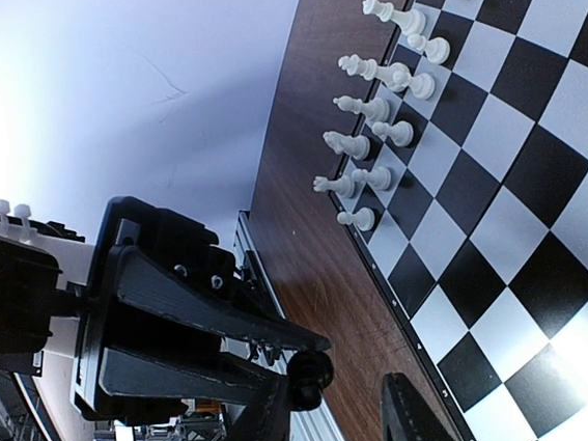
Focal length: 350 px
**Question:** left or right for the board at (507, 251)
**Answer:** right

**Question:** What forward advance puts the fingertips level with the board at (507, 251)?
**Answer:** ~5.7 cm

